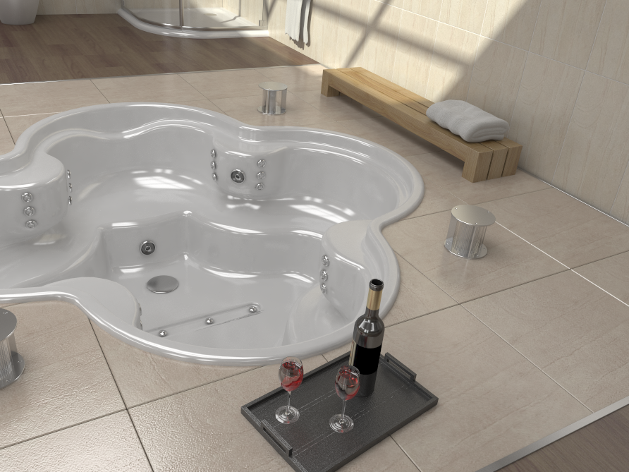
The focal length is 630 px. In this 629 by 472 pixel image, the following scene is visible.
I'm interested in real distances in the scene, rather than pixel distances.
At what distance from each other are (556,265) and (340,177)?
119cm

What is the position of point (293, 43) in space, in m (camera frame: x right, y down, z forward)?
(-0.15, -1.38, 4.46)

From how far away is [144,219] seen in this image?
117 inches

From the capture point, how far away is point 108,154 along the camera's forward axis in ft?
10.2

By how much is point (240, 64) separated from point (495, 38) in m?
1.74

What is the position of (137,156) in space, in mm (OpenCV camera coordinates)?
(-905, -407, 3193)

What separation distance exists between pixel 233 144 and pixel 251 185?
0.69 ft

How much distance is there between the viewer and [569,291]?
2.00m

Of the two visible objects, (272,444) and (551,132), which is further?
(551,132)

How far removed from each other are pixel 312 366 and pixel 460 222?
0.81 metres

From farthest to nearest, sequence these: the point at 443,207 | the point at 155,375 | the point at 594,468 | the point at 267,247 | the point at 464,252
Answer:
1. the point at 267,247
2. the point at 443,207
3. the point at 464,252
4. the point at 155,375
5. the point at 594,468

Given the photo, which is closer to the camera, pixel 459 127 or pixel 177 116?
pixel 459 127

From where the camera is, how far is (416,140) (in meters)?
3.08

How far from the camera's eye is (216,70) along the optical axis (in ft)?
12.5

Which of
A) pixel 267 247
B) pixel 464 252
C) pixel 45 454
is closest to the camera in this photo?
pixel 45 454

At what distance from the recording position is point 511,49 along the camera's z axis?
9.18 feet

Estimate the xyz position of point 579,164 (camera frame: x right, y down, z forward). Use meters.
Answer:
(1.10, -0.30, 2.61)

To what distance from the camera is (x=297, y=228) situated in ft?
9.90

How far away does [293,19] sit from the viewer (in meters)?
4.25

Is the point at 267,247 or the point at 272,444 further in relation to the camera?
the point at 267,247

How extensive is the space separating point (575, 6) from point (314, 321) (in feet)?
5.32

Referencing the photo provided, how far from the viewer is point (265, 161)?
2.91 meters

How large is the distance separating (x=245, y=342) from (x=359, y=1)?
2.20 m
